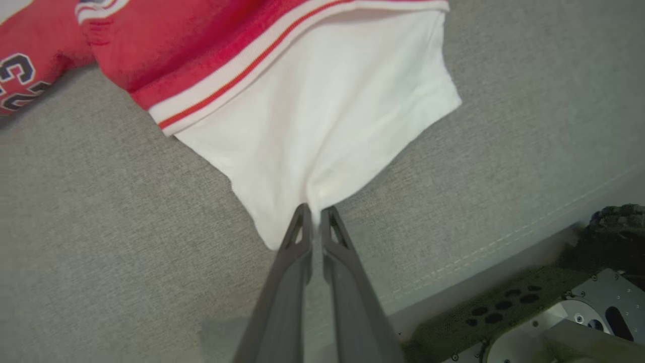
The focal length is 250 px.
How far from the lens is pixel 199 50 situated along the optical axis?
0.398 ft

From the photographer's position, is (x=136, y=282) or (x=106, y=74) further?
(x=136, y=282)

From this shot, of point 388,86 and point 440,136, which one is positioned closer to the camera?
point 388,86

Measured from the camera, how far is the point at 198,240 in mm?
135

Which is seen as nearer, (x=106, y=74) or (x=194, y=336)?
(x=106, y=74)

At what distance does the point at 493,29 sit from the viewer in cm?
14.4

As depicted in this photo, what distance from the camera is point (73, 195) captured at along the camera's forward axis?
0.138 meters

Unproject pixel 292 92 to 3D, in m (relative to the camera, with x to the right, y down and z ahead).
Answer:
(-0.015, -0.050, 0.122)

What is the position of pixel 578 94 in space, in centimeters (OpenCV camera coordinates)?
(15.6, -6.0, 14.0)

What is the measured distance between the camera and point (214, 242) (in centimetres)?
13.5

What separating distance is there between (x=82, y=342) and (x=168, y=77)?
6.26 inches

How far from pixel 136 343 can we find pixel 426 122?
20.3cm

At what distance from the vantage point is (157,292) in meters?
0.134

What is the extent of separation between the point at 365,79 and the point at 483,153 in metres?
0.081

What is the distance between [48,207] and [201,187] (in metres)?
0.097

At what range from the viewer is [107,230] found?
13.6cm

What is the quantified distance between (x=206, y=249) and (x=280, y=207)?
0.050 m

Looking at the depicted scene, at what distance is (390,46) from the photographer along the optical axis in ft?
0.388

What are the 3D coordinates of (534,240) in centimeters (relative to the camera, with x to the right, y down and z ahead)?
(12.7, 2.9, 14.2)

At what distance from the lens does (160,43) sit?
113 millimetres

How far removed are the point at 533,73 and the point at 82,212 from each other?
27.9cm
